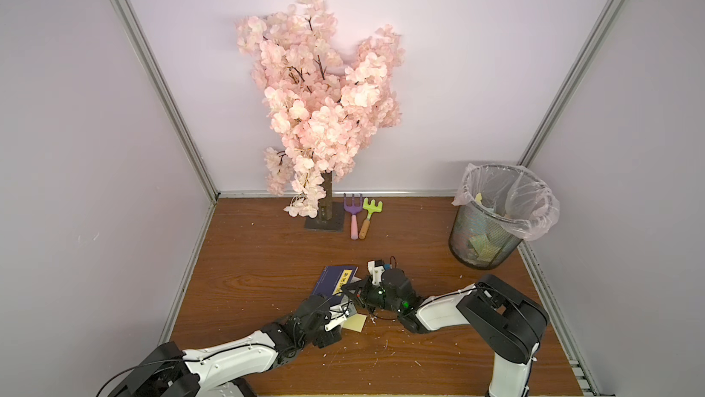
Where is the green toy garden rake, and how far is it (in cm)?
(370, 208), 118.7 cm
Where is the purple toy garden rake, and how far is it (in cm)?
(353, 209), 118.7 cm
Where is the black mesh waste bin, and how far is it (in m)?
(478, 238), 0.941 m
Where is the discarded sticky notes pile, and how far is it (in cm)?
(486, 251), 91.7 cm
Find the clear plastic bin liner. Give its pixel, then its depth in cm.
(515, 198), 94.9 cm
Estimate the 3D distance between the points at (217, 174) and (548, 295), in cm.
125.0
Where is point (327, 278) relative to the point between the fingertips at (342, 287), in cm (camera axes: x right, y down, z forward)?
-4.7, -1.1, 7.5
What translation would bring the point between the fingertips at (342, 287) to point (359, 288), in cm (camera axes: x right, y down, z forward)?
4.6, -1.5, -9.0
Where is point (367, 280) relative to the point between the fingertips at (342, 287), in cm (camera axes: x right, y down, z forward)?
6.8, -3.4, -7.5
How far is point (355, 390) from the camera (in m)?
0.79
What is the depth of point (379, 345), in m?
0.86
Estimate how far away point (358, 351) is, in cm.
85.4
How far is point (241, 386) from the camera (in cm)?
66.6
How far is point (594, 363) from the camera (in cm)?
86.5
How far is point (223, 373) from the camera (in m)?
0.50
